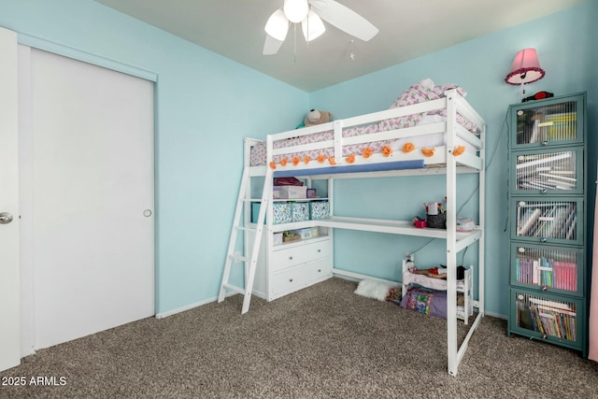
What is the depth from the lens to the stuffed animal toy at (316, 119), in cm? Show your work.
Edge pixels: (303, 122), (332, 116)
Physical size across the line of sight ≈ 35.4 cm
Size in pixels = √((332 − 303)² + (122 − 116)²) = 30 px
Focal length ≈ 290 px
Depth = focal length × physical size ÷ size in pixels = 290 × 35.4 ÷ 30 = 342.2 cm
